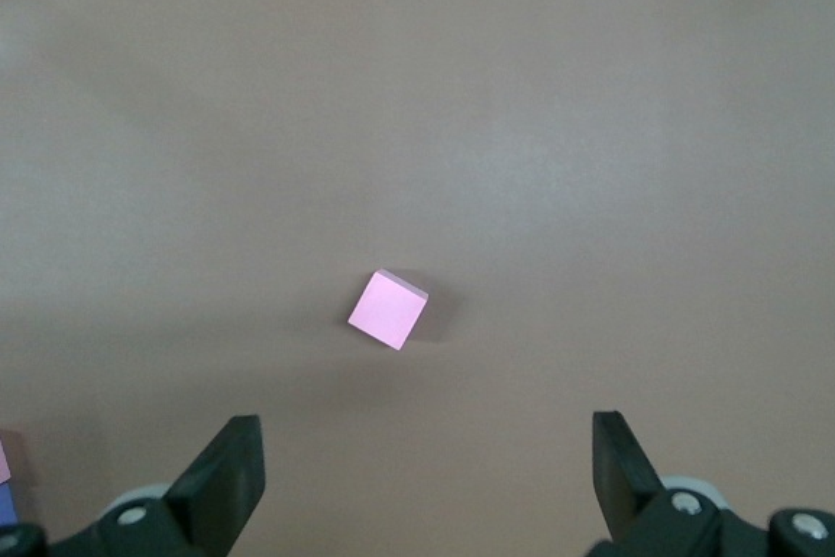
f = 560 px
I'd like to know the width of the loose pink block.
approximately 6.5 cm

what depth is the loose pink block at
approximately 58.1 cm

